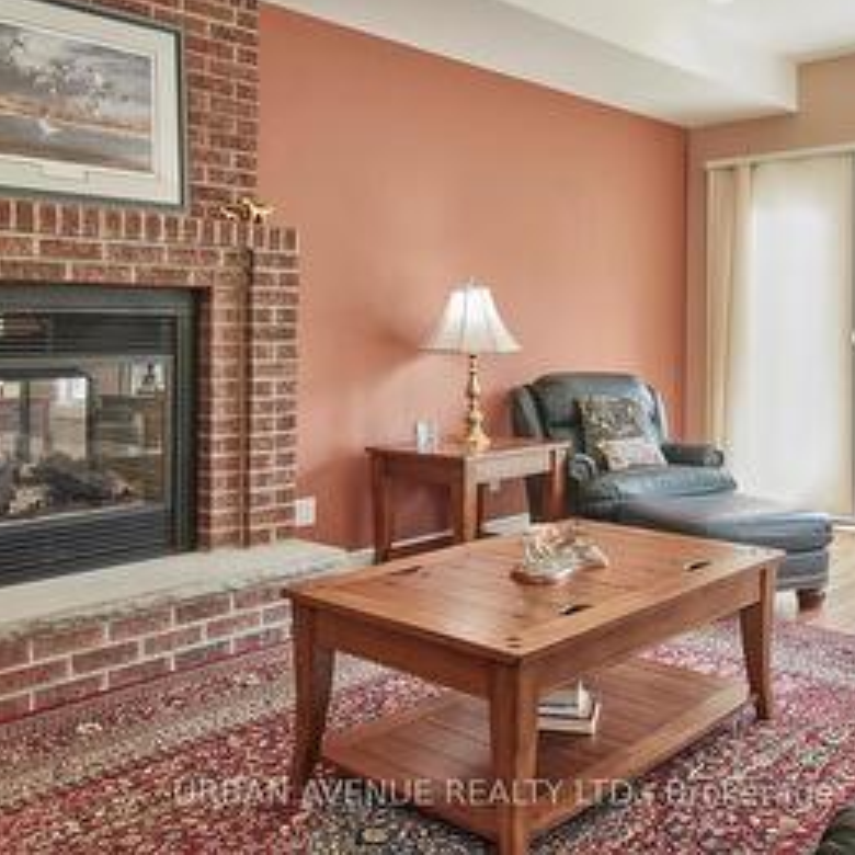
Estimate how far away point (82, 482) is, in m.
3.42
